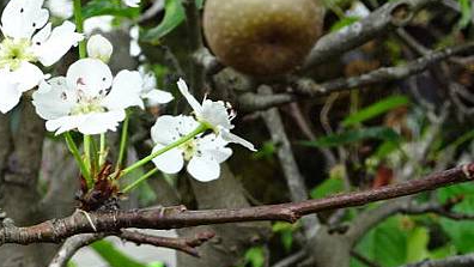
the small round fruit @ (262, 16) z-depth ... 9.3in
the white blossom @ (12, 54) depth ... 10.3in
